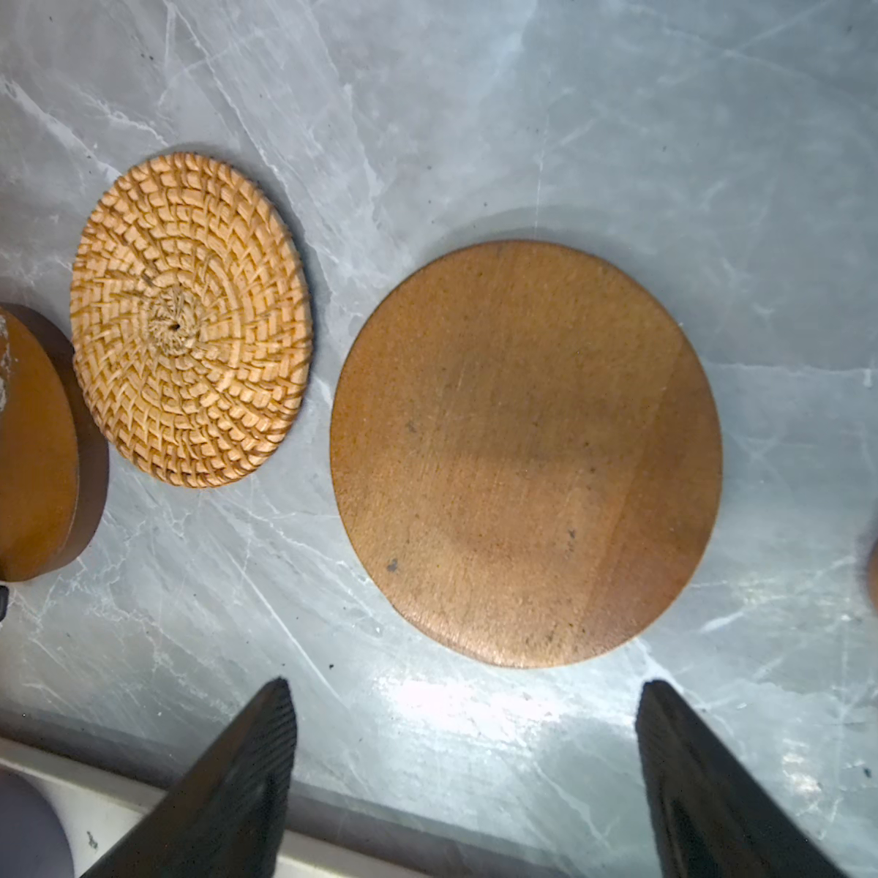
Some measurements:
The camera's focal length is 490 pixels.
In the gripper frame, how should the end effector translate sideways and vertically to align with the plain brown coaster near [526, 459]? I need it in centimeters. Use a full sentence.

To center the plain brown coaster near [526, 459] on the tool axis, the gripper moves 1.3 cm to the right and 2.1 cm up.

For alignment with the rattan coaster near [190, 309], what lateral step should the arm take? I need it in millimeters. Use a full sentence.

The arm's lateral step to align the jaws with the rattan coaster near [190, 309] is 100 mm to the left.

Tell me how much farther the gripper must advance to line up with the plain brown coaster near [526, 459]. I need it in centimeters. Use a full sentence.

The approach-axis offset between the TCP and the plain brown coaster near [526, 459] is 5.4 cm.

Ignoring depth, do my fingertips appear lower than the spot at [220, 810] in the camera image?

No.

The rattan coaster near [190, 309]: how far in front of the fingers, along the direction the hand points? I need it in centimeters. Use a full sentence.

For the fingertips to be even with the rattan coaster near [190, 309], the arm must advance 10.6 cm.

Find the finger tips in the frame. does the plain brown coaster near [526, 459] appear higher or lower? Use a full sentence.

In the frame, the plain brown coaster near [526, 459] appears higher than the finger tips.

